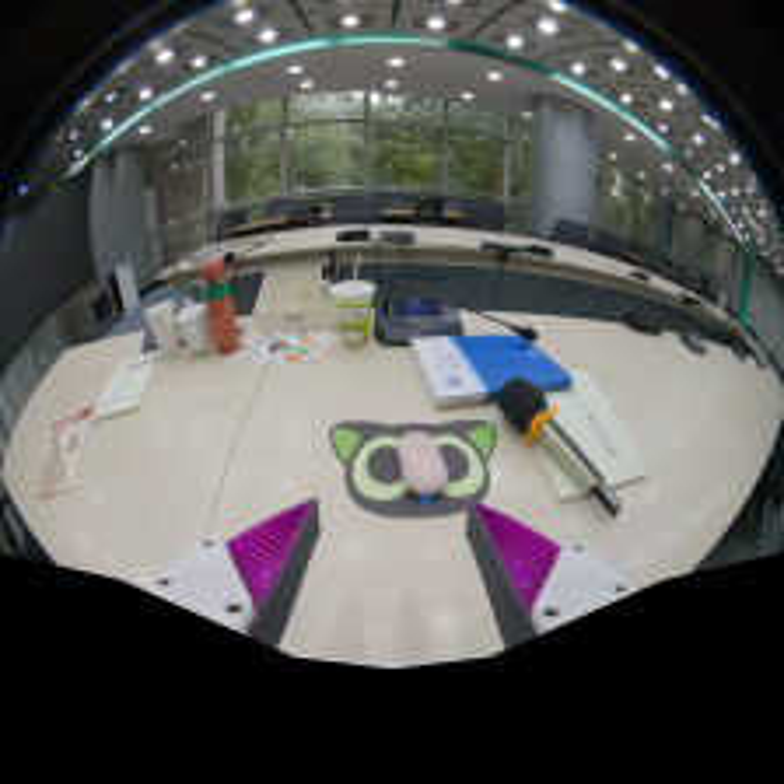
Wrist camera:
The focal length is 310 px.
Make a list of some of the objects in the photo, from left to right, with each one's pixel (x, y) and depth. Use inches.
- white cup: [162, 316]; 22.4 in
- white cup: [190, 323]; 22.5 in
- red bottle: [218, 302]; 22.5 in
- beige box: [288, 299]; 28.7 in
- sticker sheet: [295, 344]; 26.5 in
- green and white cup: [355, 299]; 22.5 in
- cat-shaped mouse pad: [362, 446]; 17.3 in
- pink computer mouse: [425, 470]; 14.5 in
- blue and white book: [474, 369]; 22.1 in
- black microphone: [502, 250]; 64.2 in
- black conference microphone: [523, 404]; 16.9 in
- light green notebook: [586, 418]; 18.7 in

